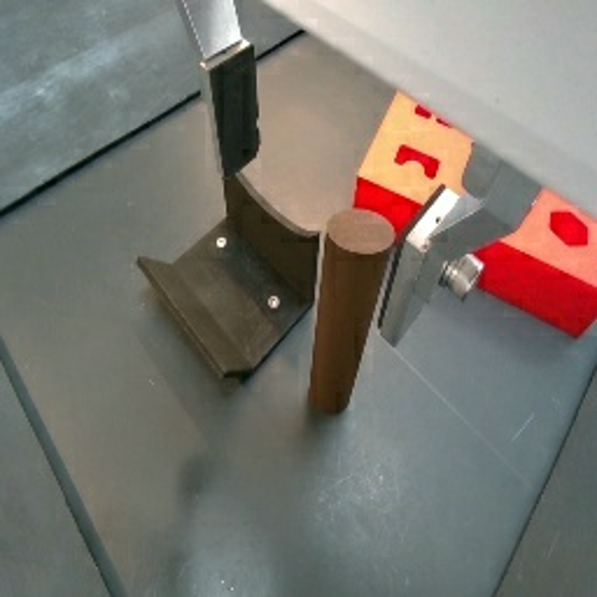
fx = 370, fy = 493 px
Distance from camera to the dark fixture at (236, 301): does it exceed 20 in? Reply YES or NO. NO
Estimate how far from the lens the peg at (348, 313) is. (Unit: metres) I'd estimate 0.21 m.
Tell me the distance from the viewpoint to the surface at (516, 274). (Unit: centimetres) Depth: 33 cm.
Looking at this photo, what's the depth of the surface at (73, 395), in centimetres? Depth: 30 cm.
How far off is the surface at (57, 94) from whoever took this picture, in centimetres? The camera is 49 cm from the surface at (57, 94).
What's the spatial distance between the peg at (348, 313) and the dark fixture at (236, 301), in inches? It comes to 6 in.
